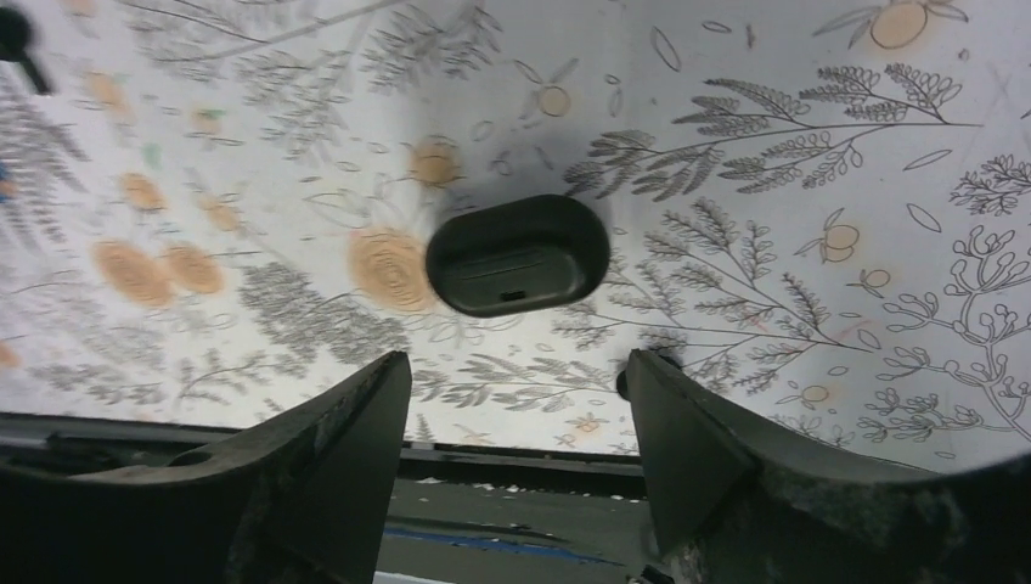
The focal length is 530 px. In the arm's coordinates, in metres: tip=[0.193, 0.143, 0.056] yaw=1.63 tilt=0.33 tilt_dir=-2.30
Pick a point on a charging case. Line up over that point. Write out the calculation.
Charging case: at (517, 256)
Where the gripper would land: (542, 294)
Offset right in the picture ~ -0.008 m
Offset up in the picture ~ 0.014 m
Picture right, in the arm's axes = (cos(yaw), sin(yaw)) = (cos(1.63), sin(1.63)) = (-0.059, 0.998)
Picture up, in the arm's axes = (-sin(yaw), cos(yaw)) = (-0.998, -0.059)
Move = offset right * picture right + offset up * picture up = -0.008 * (-0.059, 0.998) + 0.014 * (-0.998, -0.059) = (-0.013, -0.009) m
Goal = tip + move = (0.193, 0.143) + (-0.013, -0.009) = (0.180, 0.134) m
Distance to move = sqrt((-0.013)**2 + (-0.009)**2) = 0.016 m
Lined up already (within 0.02 m)? 0.016 < 0.02, so yes
